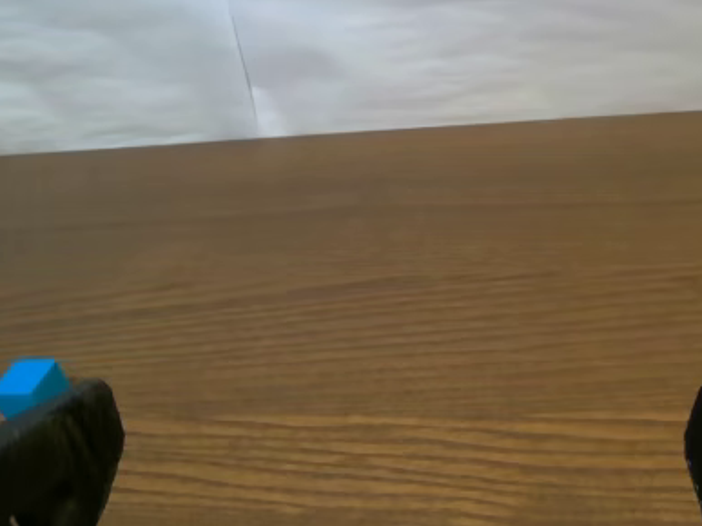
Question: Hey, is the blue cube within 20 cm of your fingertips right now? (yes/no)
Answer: No.

